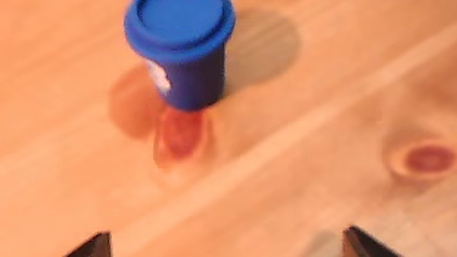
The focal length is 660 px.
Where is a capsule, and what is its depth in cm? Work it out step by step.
Pixel: (182, 36)
Opposite edges: (126, 32), (226, 48)
Apparent span = sqrt((226 - 126)^2 + (48 - 32)^2) = 101 px
True span ≈ 3.4 cm
Depth = focal length * true span / apparent span = 660 * 3.4 / 101 = 22.2 cm
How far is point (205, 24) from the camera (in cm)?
21.4
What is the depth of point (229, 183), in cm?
22.7
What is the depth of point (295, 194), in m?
0.22
